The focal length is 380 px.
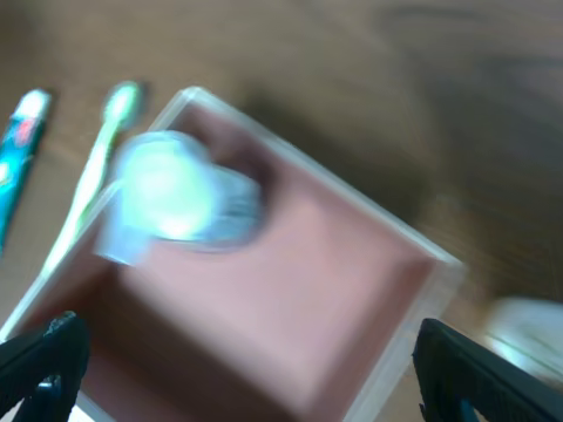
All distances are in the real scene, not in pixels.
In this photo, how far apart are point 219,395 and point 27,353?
24.6cm

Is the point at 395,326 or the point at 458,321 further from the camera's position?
the point at 458,321

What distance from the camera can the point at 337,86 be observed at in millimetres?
339

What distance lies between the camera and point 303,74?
339 millimetres

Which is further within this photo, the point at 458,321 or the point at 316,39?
the point at 316,39

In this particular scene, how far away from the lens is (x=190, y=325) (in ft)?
0.98

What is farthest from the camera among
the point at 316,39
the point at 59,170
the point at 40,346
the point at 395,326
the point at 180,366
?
the point at 316,39

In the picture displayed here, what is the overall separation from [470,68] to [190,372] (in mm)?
350

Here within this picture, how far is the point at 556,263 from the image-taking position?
0.32 meters

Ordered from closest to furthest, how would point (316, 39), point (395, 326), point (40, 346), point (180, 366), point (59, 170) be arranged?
point (40, 346), point (395, 326), point (180, 366), point (59, 170), point (316, 39)

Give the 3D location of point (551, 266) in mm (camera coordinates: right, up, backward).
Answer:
(214, -44, -323)

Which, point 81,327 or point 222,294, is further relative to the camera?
point 222,294

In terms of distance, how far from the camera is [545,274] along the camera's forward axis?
0.32 m

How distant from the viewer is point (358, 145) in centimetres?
33.1

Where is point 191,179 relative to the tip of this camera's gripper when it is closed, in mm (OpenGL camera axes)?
(-29, 48, -66)

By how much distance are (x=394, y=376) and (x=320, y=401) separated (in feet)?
0.20

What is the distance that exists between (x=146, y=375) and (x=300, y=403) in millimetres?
122

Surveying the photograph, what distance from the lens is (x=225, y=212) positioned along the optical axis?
0.669ft

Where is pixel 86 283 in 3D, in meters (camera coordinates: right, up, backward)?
(-0.144, -0.053, -0.267)

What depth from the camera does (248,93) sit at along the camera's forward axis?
0.33 metres

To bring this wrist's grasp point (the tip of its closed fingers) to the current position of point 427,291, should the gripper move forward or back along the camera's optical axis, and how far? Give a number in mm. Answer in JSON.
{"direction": "forward", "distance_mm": 132}

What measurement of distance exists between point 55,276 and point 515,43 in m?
0.41

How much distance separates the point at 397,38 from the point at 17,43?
35.0 cm

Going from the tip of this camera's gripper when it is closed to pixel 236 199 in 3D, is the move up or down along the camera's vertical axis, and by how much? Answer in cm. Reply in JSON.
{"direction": "up", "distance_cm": 4.1}

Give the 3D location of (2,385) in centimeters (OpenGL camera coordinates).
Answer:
(-4.9, -3.1, -6.3)

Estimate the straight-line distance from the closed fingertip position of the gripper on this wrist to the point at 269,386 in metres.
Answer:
0.22

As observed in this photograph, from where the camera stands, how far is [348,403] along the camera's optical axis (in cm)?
22.8
